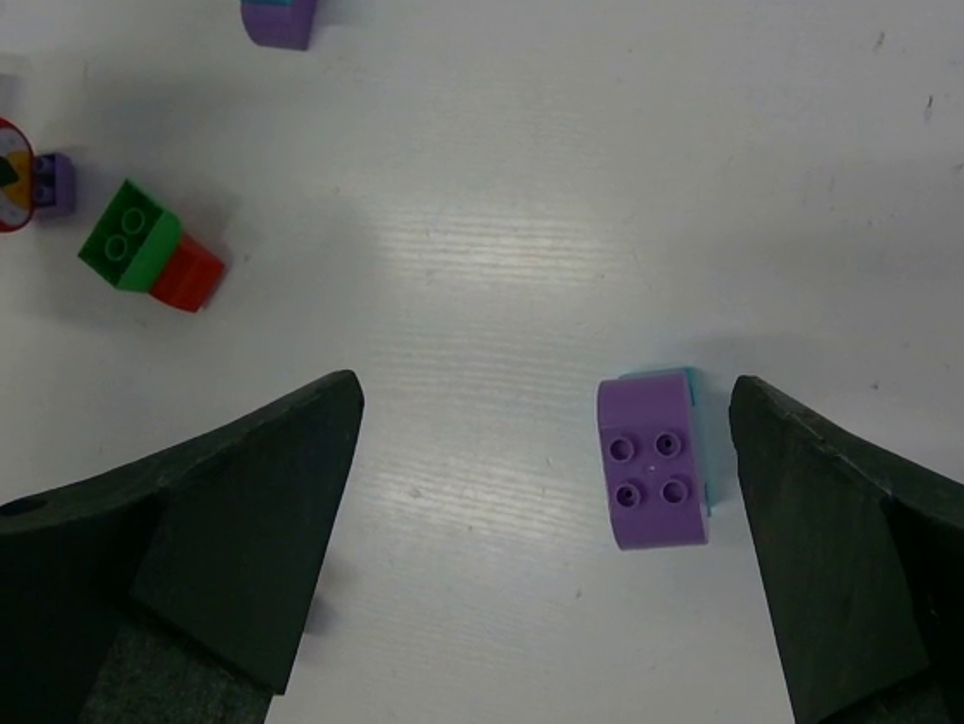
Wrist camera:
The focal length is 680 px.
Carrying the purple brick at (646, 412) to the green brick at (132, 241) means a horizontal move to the left in the frame.
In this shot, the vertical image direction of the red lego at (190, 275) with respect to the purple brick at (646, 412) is up.
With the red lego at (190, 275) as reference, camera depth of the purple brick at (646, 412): closer.
